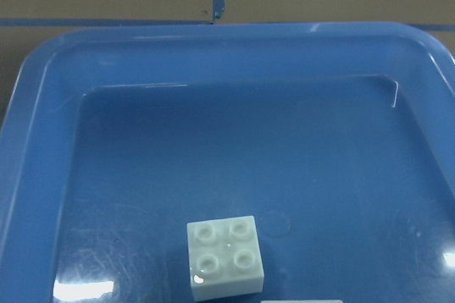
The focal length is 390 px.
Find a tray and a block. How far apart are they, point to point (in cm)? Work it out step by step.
Tray: pixel (347, 134), depth ≈ 25.3 cm
Block: pixel (224, 259), depth ≈ 17.7 cm
Difference in the image plane ≈ 9.6 cm
Depth difference = 25.3 - 17.7 = 7.6 cm
Distance = sqrt(difference in the image plane^2 + depth difference^2) = sqrt(9.6^2 + 7.6^2) = 12.2 cm
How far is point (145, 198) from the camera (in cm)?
21.4
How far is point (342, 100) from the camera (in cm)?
27.1
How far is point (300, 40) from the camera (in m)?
0.26
